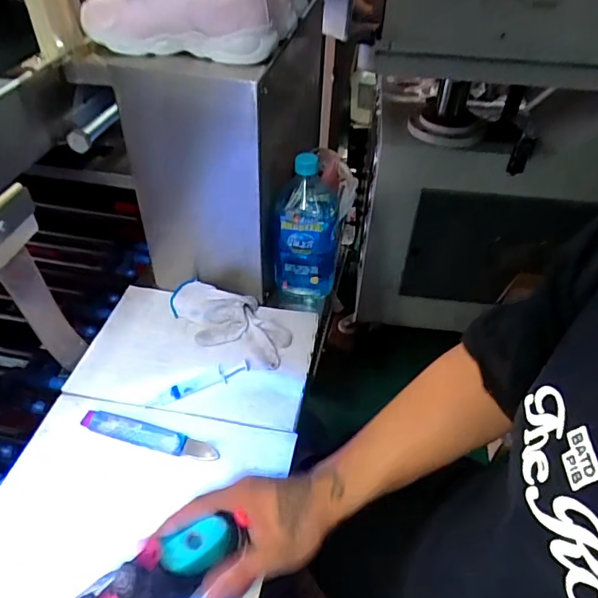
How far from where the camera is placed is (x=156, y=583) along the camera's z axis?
36.6 cm

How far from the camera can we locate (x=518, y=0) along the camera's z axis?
0.764m

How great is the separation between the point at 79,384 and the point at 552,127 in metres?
1.106

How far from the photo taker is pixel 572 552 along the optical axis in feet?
0.805

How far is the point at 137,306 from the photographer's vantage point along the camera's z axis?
0.706 m

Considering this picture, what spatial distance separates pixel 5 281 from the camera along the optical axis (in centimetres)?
49.4

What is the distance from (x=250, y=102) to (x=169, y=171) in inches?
5.54

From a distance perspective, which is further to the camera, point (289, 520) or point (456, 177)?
point (456, 177)

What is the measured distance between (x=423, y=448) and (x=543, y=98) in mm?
1150

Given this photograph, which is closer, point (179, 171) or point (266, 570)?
point (266, 570)

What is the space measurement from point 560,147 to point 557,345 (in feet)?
3.019

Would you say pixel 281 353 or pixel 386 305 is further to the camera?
pixel 386 305

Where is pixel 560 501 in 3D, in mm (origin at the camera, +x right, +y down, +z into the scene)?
(138, 107, 255)

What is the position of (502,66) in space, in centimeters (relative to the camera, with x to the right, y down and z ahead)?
(35.7, -40.8, 84.6)

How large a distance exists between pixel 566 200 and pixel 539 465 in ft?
3.412

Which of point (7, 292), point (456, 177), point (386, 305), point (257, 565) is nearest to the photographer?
point (257, 565)

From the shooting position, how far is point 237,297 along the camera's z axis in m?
0.670

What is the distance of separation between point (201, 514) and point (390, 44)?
30.53 inches

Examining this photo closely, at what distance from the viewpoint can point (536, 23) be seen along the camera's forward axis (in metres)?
0.812

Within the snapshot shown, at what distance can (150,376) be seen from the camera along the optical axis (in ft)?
2.022

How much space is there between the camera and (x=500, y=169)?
114.2 cm

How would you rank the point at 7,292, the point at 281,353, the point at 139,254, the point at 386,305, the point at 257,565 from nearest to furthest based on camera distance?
the point at 257,565, the point at 7,292, the point at 281,353, the point at 139,254, the point at 386,305

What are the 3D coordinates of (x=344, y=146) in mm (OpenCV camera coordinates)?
(230, -776, 2456)
